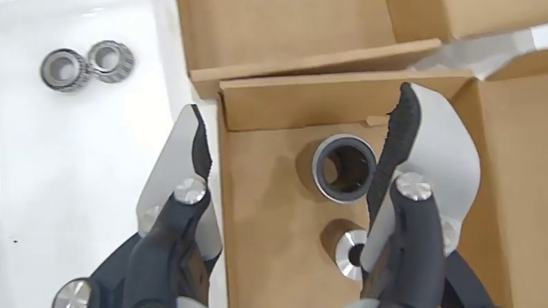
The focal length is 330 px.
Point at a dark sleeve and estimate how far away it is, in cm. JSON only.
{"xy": [345, 170], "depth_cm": 27.6}
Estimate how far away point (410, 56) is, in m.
0.270
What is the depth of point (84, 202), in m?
0.286
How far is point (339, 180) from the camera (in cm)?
28.3
